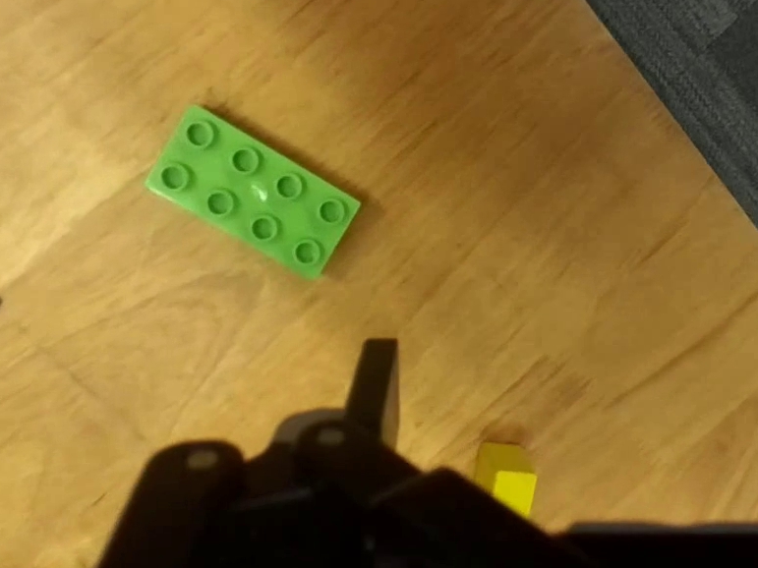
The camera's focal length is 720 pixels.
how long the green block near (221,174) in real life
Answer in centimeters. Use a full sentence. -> The maximum extent of the green block near (221,174) is roughly 6.2 cm.
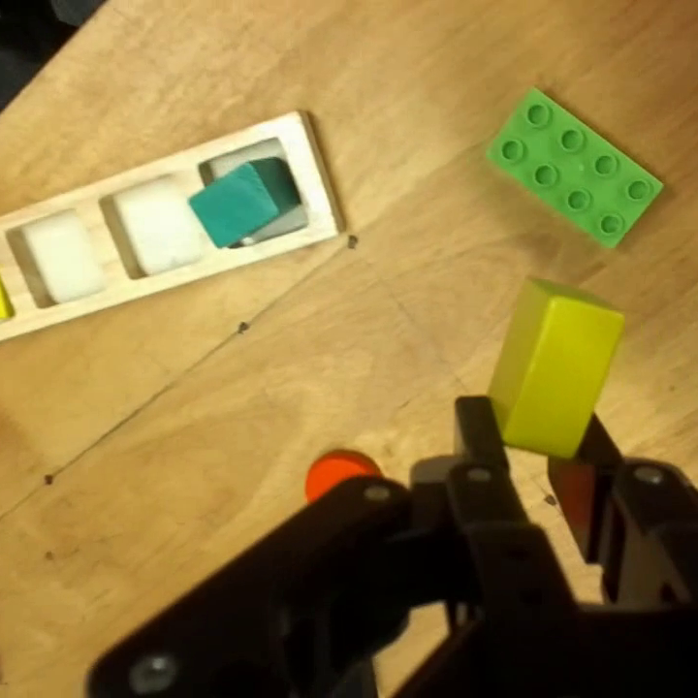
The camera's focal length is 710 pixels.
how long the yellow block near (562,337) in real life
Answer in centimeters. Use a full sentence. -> The maximum extent of the yellow block near (562,337) is roughly 3.5 cm.
